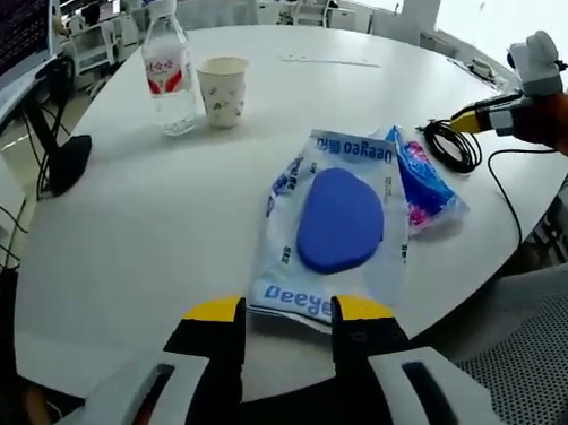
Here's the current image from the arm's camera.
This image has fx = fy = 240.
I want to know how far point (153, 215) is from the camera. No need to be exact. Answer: I'd say 8 inches.
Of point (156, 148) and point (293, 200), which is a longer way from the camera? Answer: Point (156, 148) is further.
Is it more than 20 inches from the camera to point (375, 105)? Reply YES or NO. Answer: NO
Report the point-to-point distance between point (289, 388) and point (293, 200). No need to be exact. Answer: Roughly 6 inches in a straight line.
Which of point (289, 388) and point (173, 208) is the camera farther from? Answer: The more distant is point (173, 208).
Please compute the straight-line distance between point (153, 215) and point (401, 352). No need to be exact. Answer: About 9 inches apart.
